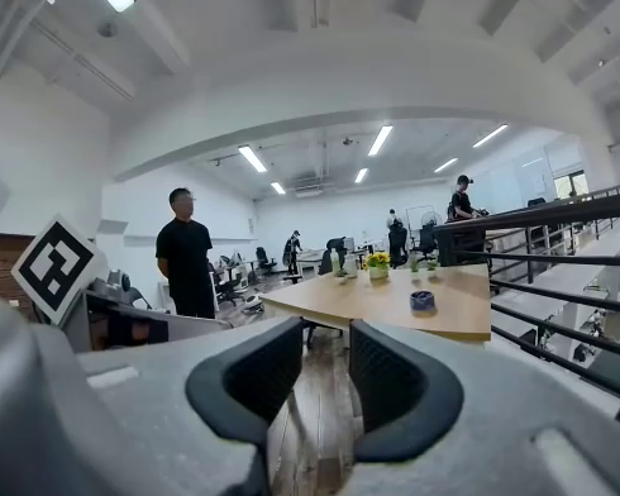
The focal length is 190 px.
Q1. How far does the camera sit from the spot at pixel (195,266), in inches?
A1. 63.7 in

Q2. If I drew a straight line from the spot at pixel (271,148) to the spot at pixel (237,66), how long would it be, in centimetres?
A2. 267.4 cm

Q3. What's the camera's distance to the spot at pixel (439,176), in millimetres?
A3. 5199 mm

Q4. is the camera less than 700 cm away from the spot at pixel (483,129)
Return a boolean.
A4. true

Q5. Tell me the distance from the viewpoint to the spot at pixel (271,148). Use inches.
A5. 161.4 in

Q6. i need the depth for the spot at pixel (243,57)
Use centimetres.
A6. 144.3 cm

